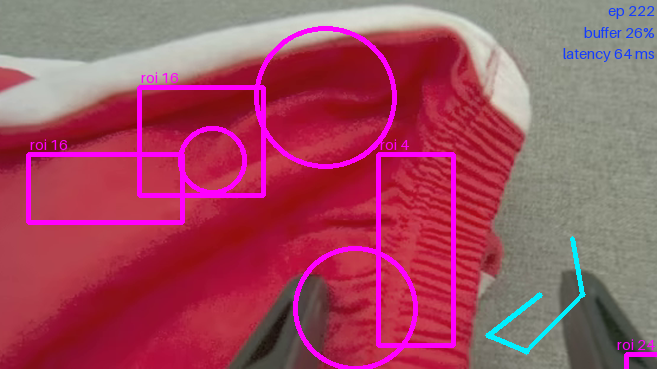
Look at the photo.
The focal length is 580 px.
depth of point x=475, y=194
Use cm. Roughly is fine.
~12 cm
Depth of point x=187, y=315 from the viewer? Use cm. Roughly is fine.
~12 cm
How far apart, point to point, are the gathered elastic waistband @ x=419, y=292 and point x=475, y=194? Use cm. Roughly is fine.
~3 cm
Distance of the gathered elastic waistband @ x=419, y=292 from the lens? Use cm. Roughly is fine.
~11 cm
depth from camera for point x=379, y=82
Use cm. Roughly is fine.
~13 cm
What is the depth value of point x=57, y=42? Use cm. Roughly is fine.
~26 cm
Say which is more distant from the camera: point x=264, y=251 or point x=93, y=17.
point x=93, y=17
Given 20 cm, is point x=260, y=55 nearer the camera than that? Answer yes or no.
yes
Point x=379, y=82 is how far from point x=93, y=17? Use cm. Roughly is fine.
~19 cm
